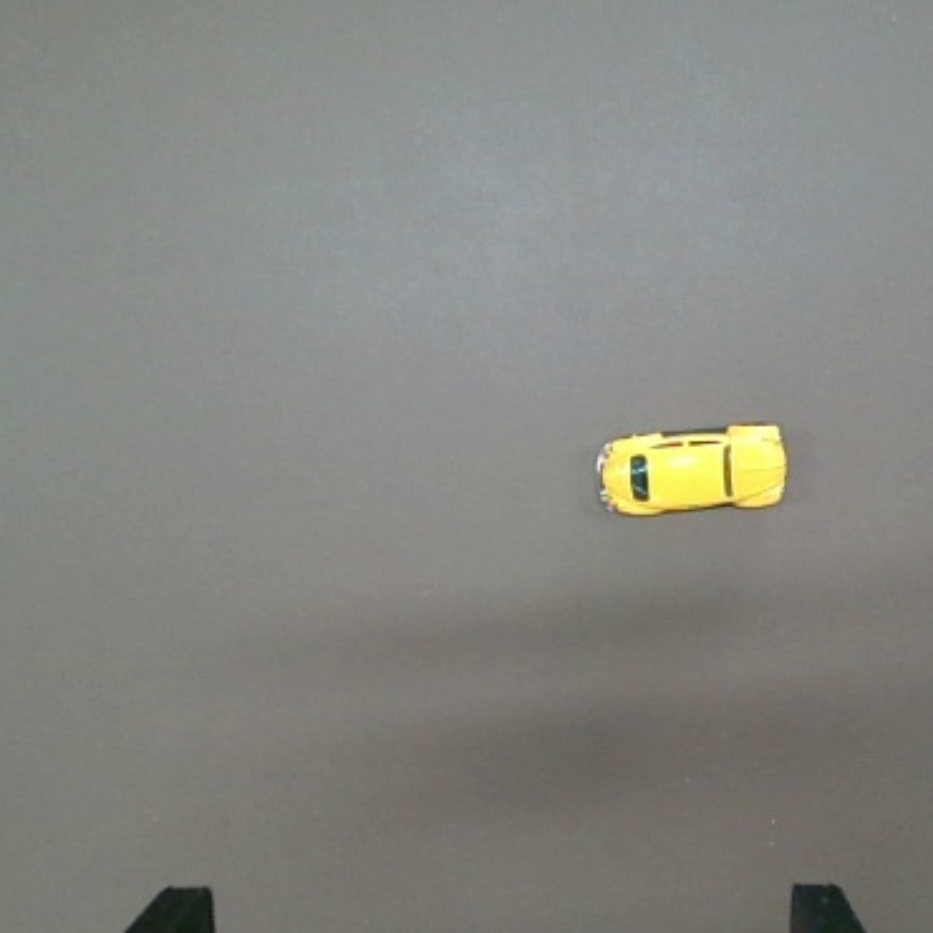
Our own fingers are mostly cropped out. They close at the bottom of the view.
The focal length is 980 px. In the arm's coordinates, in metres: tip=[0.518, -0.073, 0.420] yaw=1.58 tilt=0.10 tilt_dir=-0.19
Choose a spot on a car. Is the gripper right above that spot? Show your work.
Car: pixel (687, 470)
Spot straight below the gripper: (565, 500)
Offset right in the image ≈ 0.070 m
Offset up in the image ≈ 0.020 m
Image right, in the arm's axes = (cos(yaw), sin(yaw)) = (cos(1.58), sin(1.58)) = (-0.009, 1.000)
Image up, in the arm's axes = (-sin(yaw), cos(yaw)) = (-1.000, -0.009)
Move = offset right * image right + offset up * image up = 0.070 * (-0.009, 1.000) + 0.020 * (-1.000, -0.009) = (-0.021, 0.070) m
Goal = tip + move = (0.518, -0.073) + (-0.021, 0.070) = (0.497, -0.003) m
Distance to move = sqrt((-0.021)^2 + 0.070^2) = 0.073 m
Lined up (within 0.02 m)? 0.073 >= 0.02, so no
